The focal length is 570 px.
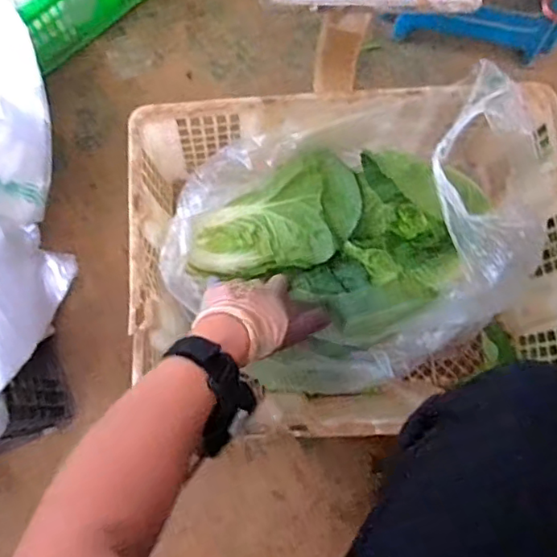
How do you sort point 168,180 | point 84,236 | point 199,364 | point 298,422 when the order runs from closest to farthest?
1. point 199,364
2. point 298,422
3. point 168,180
4. point 84,236

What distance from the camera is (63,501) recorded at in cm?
34.6

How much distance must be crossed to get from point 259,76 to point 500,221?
508 mm

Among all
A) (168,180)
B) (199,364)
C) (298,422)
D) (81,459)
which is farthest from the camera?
(168,180)

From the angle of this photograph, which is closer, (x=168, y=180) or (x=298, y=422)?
(x=298, y=422)

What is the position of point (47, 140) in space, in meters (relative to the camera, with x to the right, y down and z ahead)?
(-0.292, -0.174, 0.672)

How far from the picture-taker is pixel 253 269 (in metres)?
0.676

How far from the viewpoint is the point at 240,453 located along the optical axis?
0.781 metres

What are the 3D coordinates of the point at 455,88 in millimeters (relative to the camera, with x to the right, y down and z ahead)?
(191, -211, 620)

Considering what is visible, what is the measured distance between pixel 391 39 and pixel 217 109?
1.510 ft

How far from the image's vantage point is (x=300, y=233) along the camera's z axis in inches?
26.10

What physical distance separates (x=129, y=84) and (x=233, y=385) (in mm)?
617

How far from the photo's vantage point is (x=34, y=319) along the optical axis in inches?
25.76

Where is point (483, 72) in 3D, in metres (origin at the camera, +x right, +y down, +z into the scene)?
(0.210, -0.216, 0.589)

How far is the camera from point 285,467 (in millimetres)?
778

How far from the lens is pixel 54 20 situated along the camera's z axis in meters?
0.818

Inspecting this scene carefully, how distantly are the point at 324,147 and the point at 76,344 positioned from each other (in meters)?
0.439

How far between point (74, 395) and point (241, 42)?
2.013 ft

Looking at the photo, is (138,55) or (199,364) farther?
(138,55)

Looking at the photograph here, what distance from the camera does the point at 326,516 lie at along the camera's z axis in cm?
76.6

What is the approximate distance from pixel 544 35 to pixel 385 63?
0.233 m

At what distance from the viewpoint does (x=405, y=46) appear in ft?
3.065
